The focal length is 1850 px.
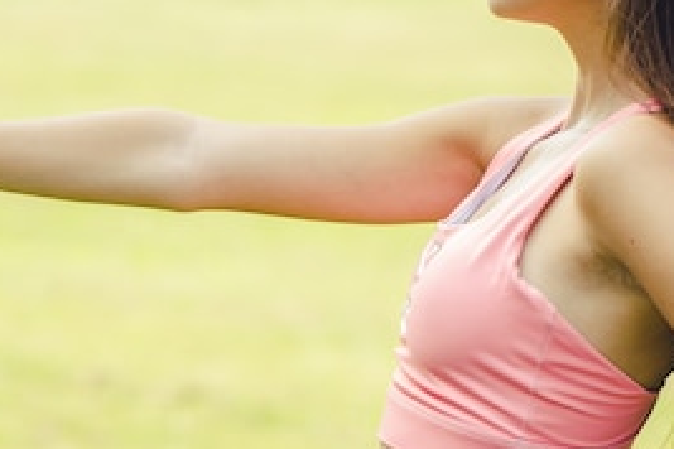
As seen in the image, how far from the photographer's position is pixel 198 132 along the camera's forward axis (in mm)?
2184

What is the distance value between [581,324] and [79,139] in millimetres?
687

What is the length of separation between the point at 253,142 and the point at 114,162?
0.16m

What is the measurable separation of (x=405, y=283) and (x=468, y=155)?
22.4 feet

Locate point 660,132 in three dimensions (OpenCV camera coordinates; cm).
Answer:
(29, -8, 168)

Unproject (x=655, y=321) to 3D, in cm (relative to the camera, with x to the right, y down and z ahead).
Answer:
(29, 9, 174)

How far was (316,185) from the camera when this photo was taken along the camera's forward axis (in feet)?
7.18

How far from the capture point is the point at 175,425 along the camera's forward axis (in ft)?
21.6

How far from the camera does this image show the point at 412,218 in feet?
7.27

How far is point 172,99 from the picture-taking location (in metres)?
14.7

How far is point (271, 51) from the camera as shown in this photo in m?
18.0

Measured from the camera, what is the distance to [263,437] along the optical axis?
21.0ft

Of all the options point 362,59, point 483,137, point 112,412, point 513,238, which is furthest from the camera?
point 362,59

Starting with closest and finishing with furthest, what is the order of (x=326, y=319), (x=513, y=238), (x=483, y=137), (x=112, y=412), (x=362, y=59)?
(x=513, y=238) < (x=483, y=137) < (x=112, y=412) < (x=326, y=319) < (x=362, y=59)

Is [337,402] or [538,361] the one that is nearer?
[538,361]

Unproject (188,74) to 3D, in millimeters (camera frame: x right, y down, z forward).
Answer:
(-1301, -1313, 16139)

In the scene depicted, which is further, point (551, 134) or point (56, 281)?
point (56, 281)

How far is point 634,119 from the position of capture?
1.69m

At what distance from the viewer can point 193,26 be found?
66.8 feet

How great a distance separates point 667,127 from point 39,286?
23.8 ft

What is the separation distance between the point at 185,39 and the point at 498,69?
152 inches

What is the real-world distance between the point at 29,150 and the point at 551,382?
0.70m

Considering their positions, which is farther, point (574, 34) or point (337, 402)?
point (337, 402)
